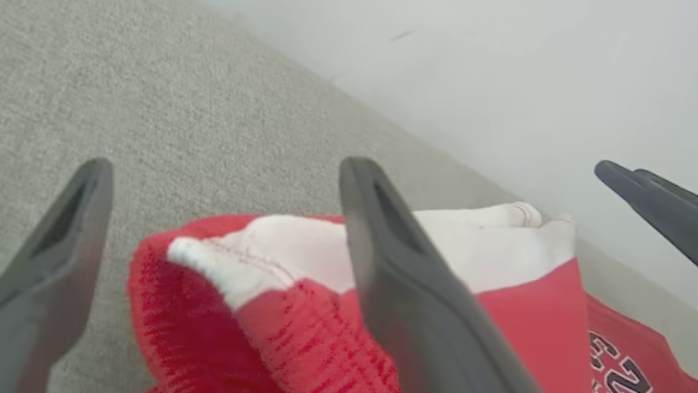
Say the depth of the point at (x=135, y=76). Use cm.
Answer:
Estimated at 22.0 centimetres.
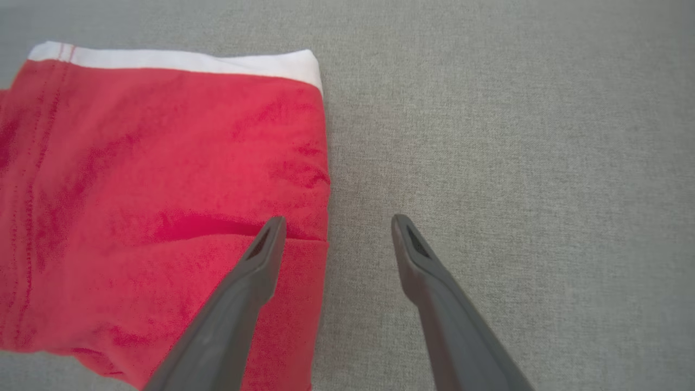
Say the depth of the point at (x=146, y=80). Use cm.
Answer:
Estimated at 13.1 centimetres.
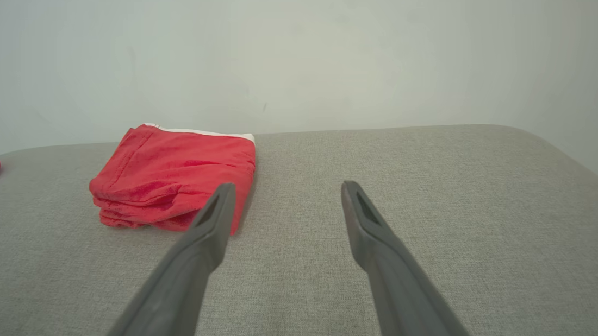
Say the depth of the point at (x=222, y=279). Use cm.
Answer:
Estimated at 21.0 centimetres.
